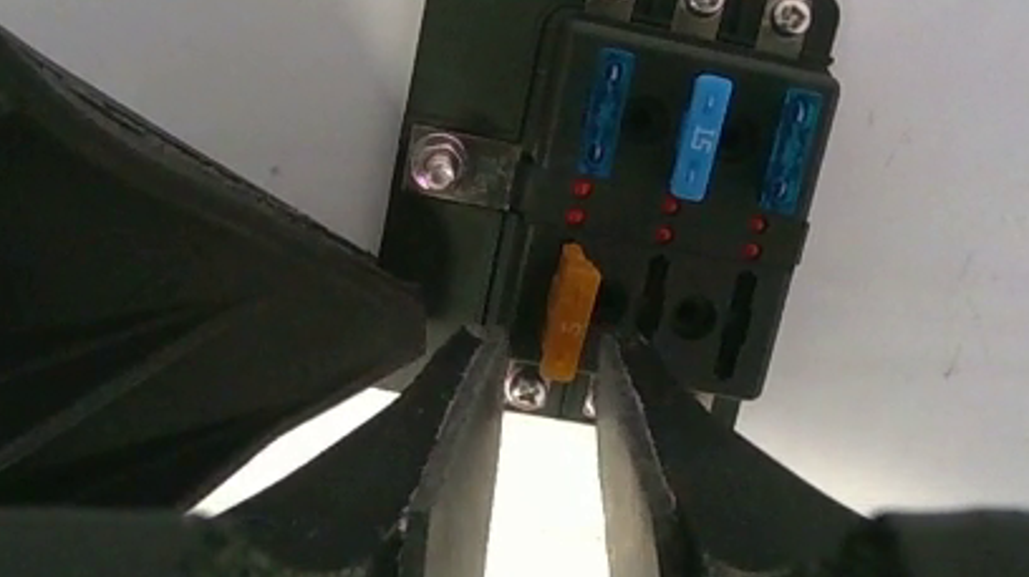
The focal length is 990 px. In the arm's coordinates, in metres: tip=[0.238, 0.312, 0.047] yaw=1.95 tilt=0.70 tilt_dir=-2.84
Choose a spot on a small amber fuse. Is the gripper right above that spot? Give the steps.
Small amber fuse: pixel (573, 288)
Where the gripper would land: (524, 293)
Offset right in the picture ~ 0.008 m
Offset up in the picture ~ 0.007 m
Picture right, in the arm's axes = (cos(yaw), sin(yaw)) = (cos(1.95), sin(1.95)) = (-0.370, 0.929)
Picture up, in the arm's axes = (-sin(yaw), cos(yaw)) = (-0.929, -0.370)
Move = offset right * picture right + offset up * picture up = 0.008 * (-0.370, 0.929) + 0.007 * (-0.929, -0.370) = (-0.009, 0.005) m
New position = tip + move = (0.238, 0.312) + (-0.009, 0.005) = (0.229, 0.317) m
Length of the move = sqrt((-0.009)**2 + 0.005**2) = 0.010 m
Lined up (within 0.02 m)? 0.010 < 0.02, so yes
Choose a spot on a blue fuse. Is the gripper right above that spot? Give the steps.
Blue fuse: pixel (707, 104)
Where the gripper would land: (524, 293)
Offset right in the picture ~ 0.029 m
Offset up in the picture ~ 0.036 m
Picture right, in the arm's axes = (cos(yaw), sin(yaw)) = (cos(1.95), sin(1.95)) = (-0.370, 0.929)
Picture up, in the arm's axes = (-sin(yaw), cos(yaw)) = (-0.929, -0.370)
Move = offset right * picture right + offset up * picture up = 0.029 * (-0.370, 0.929) + 0.036 * (-0.929, -0.370) = (-0.044, 0.014) m
New position = tip + move = (0.238, 0.312) + (-0.044, 0.014) = (0.194, 0.326) m
Length of the move = sqrt((-0.044)**2 + 0.014**2) = 0.046 m
Lined up (within 0.02 m)? 0.046 >= 0.02, so no
